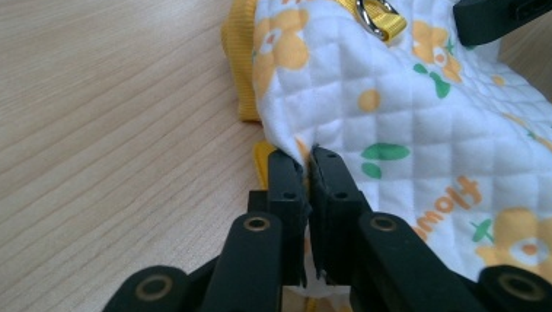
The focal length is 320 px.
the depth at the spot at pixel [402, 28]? 10 centimetres
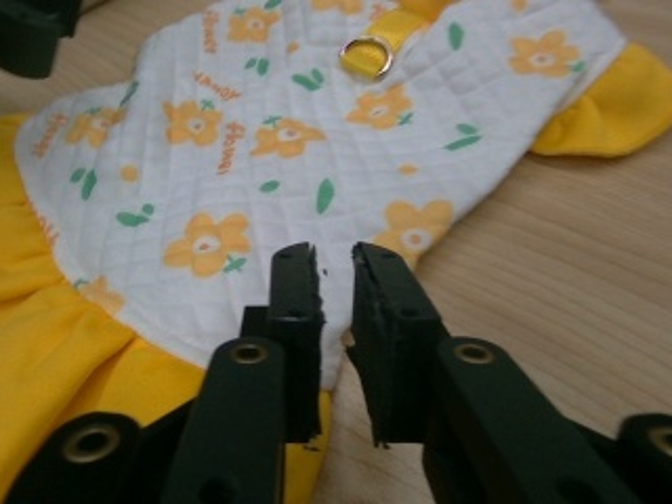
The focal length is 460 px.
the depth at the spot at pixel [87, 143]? 18 centimetres
